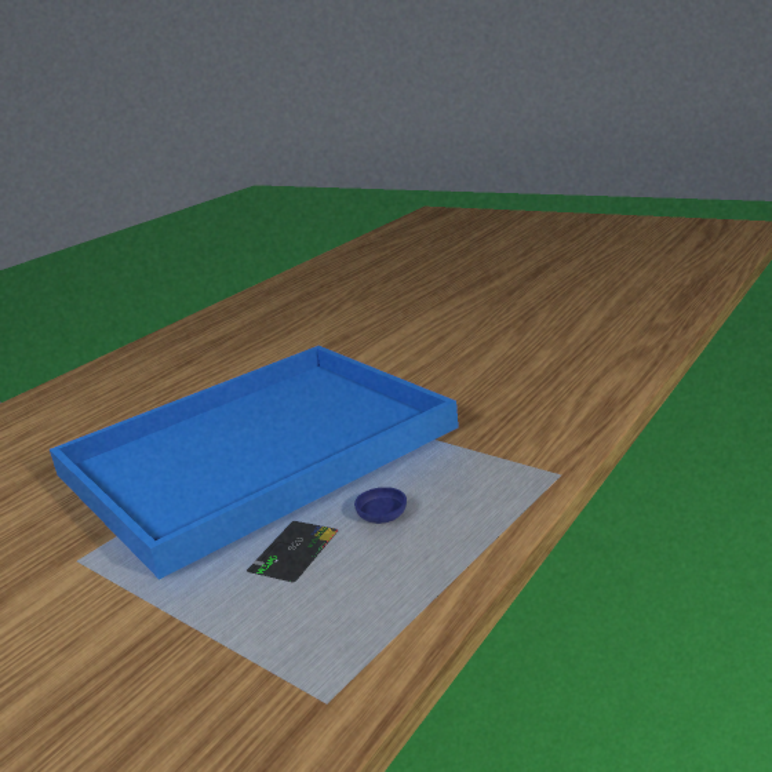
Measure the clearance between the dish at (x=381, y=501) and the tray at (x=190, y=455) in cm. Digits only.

4.4

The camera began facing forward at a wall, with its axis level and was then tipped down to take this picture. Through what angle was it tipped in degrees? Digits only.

25

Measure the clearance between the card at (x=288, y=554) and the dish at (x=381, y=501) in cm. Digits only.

2.6

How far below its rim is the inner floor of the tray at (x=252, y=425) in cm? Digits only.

2.7

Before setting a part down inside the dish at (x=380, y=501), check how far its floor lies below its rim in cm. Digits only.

1.0

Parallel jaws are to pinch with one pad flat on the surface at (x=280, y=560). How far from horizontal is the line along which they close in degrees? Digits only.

90

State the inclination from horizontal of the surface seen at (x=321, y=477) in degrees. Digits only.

90

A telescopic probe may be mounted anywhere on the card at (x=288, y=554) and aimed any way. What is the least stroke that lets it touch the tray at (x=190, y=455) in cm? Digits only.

1.6

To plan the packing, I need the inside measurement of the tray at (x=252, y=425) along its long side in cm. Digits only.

37.2

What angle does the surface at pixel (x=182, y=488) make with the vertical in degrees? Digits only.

90

